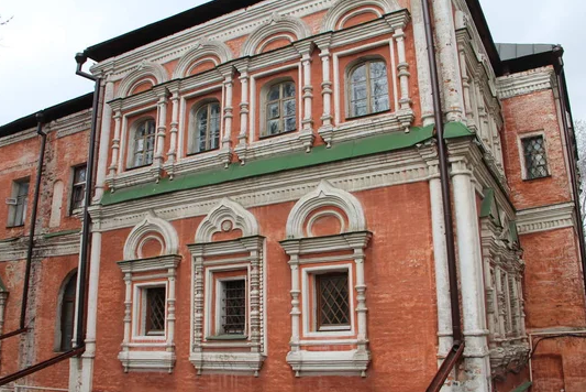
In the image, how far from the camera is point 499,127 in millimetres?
13077

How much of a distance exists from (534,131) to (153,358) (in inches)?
384

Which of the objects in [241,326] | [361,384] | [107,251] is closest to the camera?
[361,384]

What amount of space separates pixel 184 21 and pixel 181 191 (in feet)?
12.8

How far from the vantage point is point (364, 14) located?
9.86m

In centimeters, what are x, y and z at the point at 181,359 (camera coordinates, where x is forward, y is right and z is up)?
(983, -194, -285)

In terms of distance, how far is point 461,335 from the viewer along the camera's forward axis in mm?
7606

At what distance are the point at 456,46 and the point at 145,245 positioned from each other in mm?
6733

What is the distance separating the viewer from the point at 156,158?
11.3 metres

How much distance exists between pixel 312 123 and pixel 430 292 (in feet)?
11.4

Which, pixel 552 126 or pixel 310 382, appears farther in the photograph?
pixel 552 126

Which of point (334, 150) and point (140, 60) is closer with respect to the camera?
point (334, 150)

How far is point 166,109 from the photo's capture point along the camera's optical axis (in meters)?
11.6

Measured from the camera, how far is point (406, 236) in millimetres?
8328

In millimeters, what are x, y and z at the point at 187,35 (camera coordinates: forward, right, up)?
(11675, -2179, 3301)

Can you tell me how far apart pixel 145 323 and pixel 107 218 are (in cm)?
241

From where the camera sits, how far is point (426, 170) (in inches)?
331

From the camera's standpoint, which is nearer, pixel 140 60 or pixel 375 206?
pixel 375 206

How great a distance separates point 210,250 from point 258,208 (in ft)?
3.77

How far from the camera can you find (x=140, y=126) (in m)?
12.3

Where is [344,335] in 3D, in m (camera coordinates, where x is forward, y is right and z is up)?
(8.40, 0.77, -2.08)

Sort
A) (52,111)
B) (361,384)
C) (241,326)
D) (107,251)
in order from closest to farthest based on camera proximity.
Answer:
(361,384)
(241,326)
(107,251)
(52,111)

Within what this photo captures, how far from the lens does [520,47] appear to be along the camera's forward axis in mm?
14437
